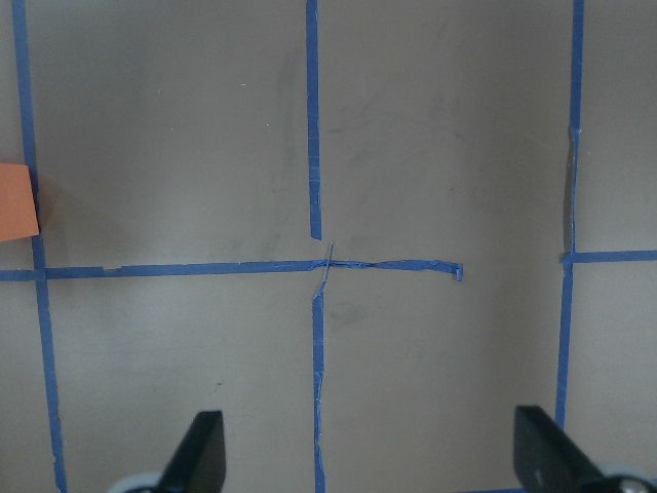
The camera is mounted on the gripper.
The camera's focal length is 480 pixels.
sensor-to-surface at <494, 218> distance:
44.0 cm
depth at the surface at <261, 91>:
41.2 cm
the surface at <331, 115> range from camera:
41.9 cm
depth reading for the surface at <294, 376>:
45.0 cm
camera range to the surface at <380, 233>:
43.6 cm
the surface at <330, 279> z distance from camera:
43.9 cm
